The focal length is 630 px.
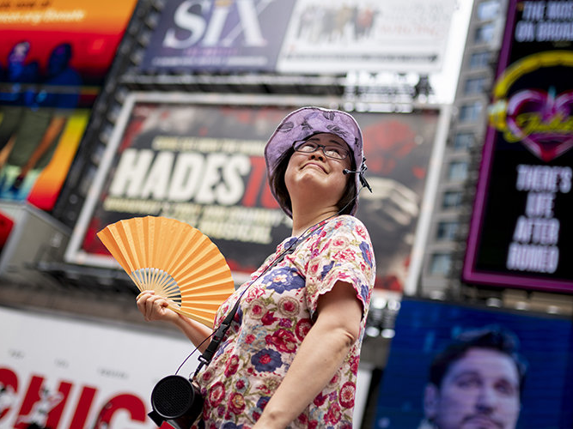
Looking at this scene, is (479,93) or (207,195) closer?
(207,195)

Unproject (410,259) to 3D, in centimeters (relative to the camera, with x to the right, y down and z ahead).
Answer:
(256, 93, 1295)

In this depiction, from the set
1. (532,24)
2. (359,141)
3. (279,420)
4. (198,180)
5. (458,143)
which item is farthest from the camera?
(458,143)

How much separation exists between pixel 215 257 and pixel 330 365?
0.93m

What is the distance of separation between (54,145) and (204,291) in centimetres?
1614

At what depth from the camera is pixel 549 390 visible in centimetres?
944

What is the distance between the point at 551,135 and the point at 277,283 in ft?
36.9

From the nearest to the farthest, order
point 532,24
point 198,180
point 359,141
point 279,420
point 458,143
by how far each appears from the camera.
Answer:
1. point 279,420
2. point 359,141
3. point 532,24
4. point 198,180
5. point 458,143

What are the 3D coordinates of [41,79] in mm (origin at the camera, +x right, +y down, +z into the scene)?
(-7053, -3901, 18382)

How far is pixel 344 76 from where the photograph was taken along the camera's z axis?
16.2 metres

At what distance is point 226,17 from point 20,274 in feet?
28.3

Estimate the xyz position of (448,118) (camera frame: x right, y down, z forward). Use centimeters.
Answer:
(379, -224, 1459)

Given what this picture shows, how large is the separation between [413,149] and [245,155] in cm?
406

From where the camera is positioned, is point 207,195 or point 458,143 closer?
point 207,195

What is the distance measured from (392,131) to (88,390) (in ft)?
28.0

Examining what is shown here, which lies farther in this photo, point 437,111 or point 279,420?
point 437,111

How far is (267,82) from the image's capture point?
655 inches

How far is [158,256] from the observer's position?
7.27 ft

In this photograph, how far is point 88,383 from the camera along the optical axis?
12.4 metres

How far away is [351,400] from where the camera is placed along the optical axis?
5.35 feet

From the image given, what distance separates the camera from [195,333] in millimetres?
2073

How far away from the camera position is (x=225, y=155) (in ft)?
50.9

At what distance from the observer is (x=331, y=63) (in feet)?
50.6
